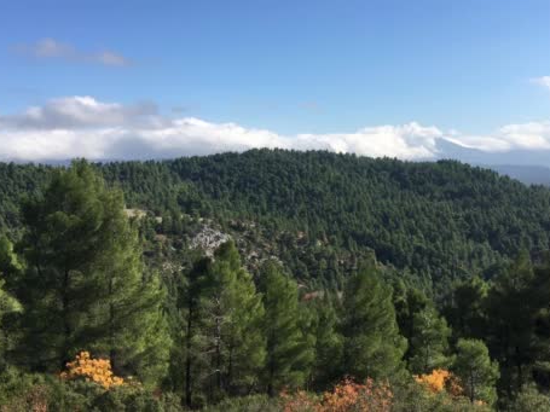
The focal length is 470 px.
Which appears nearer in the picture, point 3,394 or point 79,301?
point 3,394

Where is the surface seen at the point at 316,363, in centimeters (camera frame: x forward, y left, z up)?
(2705, -231, -897)

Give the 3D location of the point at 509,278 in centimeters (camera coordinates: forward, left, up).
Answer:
(3142, -1499, -467)

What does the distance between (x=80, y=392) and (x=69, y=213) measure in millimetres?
7137

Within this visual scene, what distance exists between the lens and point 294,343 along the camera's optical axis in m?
24.2

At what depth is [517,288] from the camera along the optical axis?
30.4 m

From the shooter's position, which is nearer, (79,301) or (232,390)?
(79,301)

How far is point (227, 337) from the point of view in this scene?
22289mm

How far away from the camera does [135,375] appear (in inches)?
735

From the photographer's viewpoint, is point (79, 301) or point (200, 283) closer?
point (79, 301)

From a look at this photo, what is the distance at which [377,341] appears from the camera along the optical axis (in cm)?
2405

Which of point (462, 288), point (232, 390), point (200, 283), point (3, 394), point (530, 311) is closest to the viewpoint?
point (3, 394)

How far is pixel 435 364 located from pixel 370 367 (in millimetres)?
4554

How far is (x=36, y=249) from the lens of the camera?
1652 cm

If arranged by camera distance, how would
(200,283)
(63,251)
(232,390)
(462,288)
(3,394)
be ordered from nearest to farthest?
(3,394), (63,251), (200,283), (232,390), (462,288)

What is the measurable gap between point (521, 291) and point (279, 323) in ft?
52.5

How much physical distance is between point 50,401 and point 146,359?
759 centimetres

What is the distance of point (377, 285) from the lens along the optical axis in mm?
24668

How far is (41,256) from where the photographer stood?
1646cm

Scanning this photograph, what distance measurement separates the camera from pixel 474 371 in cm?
2285

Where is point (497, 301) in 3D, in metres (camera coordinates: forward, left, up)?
(31.51, -14.28, -6.17)

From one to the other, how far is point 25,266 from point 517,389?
2705cm

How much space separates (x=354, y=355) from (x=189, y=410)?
971 cm
